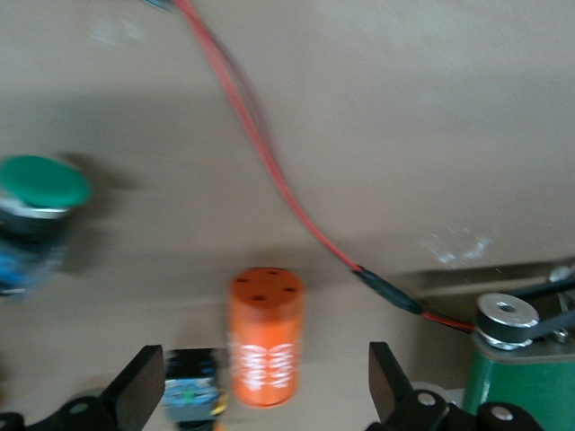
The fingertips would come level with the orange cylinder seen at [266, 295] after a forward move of 4.5cm.
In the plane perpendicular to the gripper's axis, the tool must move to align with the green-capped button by 11.7cm to the left and 8.0cm up.
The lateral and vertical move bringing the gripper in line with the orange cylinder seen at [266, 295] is 0.4cm to the left and 1.3cm up.
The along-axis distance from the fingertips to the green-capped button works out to 1.9cm.
